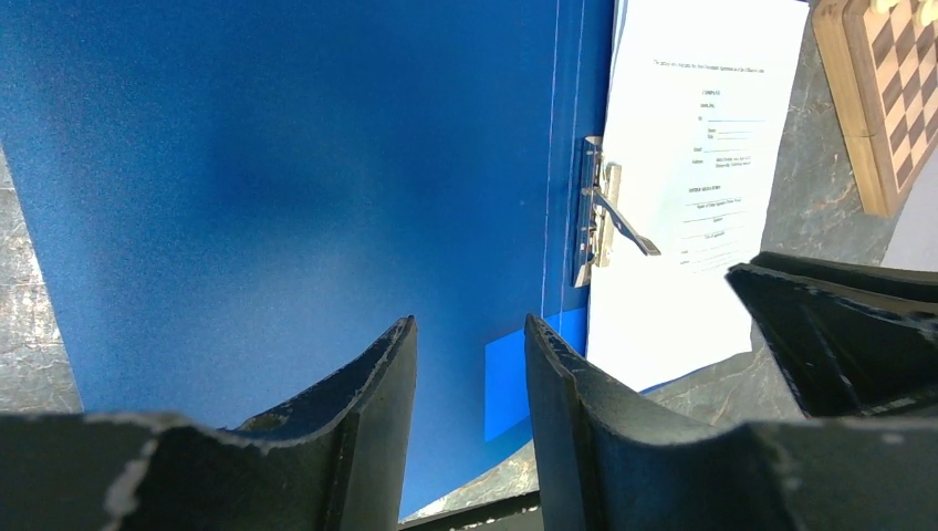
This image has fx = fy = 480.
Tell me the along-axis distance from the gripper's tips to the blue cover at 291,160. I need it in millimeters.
90 millimeters

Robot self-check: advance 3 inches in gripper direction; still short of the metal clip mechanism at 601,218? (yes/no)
Yes

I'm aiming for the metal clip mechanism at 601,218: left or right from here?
Right

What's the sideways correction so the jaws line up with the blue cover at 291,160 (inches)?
Left by 3.1 inches

